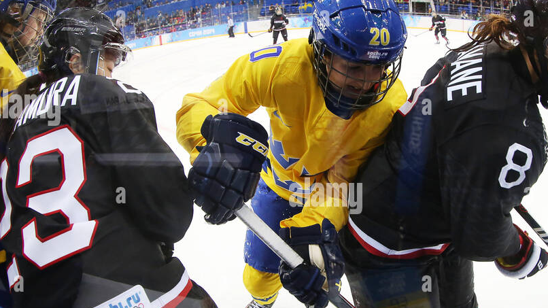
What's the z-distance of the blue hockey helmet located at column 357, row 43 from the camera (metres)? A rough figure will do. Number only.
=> 1.3
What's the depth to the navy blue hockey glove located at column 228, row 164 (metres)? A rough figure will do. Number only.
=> 1.2
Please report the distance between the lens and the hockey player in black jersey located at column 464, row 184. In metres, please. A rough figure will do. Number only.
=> 1.3
